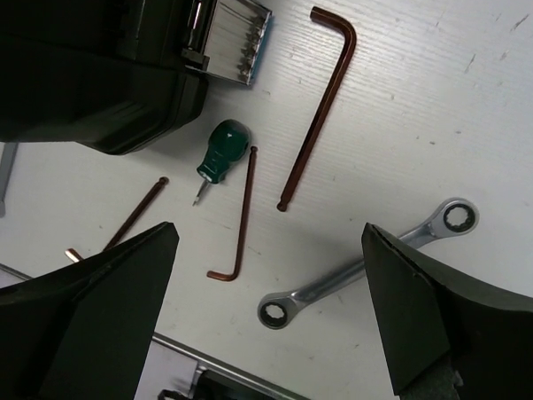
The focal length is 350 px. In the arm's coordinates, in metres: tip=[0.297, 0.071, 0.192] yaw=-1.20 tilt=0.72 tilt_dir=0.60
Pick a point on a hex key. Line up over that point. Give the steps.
Hex key: pixel (321, 16)
Spot straight below the gripper: (316, 175)
Error right in the picture ≈ 0.002 m
Error up in the picture ≈ 0.135 m
Picture right, in the arm's axes = (cos(yaw), sin(yaw)) = (cos(-1.20), sin(-1.20)) = (0.362, -0.932)
Picture up, in the arm's axes = (-sin(yaw), cos(yaw)) = (0.932, 0.362)
Move = error right × picture right + error up × picture up = 0.002 × (0.362, -0.932) + 0.135 × (0.932, 0.362) = (0.127, 0.047) m
Goal = tip + move = (0.297, 0.071) + (0.127, 0.047) = (0.424, 0.118) m
Length of the move = √(0.127² + 0.047²) = 0.135 m
Already lined up (within 0.02 m)? 0.135 ≥ 0.02, so no
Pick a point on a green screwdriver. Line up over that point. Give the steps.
Green screwdriver: pixel (228, 140)
Spot straight below the gripper: (316, 175)
Error right in the picture ≈ -0.074 m
Error up in the picture ≈ 0.032 m
Picture right, in the arm's axes = (cos(yaw), sin(yaw)) = (cos(-1.20), sin(-1.20)) = (0.362, -0.932)
Picture up, in the arm's axes = (-sin(yaw), cos(yaw)) = (0.932, 0.362)
Move = error right × picture right + error up × picture up = -0.074 × (0.362, -0.932) + 0.032 × (0.932, 0.362) = (0.003, 0.081) m
Goal = tip + move = (0.297, 0.071) + (0.003, 0.081) = (0.300, 0.152) m
Length of the move = √(0.003² + 0.081²) = 0.081 m
Already lined up (within 0.02 m)? 0.081 ≥ 0.02, so no
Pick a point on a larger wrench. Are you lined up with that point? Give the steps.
Larger wrench: pixel (278, 309)
Spot straight below the gripper: (316, 175)
Error right in the picture ≈ -0.036 m
Error up in the picture ≈ -0.140 m
Picture right, in the arm's axes = (cos(yaw), sin(yaw)) = (cos(-1.20), sin(-1.20)) = (0.362, -0.932)
Picture up, in the arm's axes = (-sin(yaw), cos(yaw)) = (0.932, 0.362)
Move = error right × picture right + error up × picture up = -0.036 × (0.362, -0.932) + (-0.140) × (0.932, 0.362) = (-0.144, -0.017) m
Goal = tip + move = (0.297, 0.071) + (-0.144, -0.017) = (0.153, 0.054) m
Length of the move = √((-0.144)² + (-0.017)²) = 0.145 m
Lined up (within 0.02 m)? 0.145 ≥ 0.02, so no
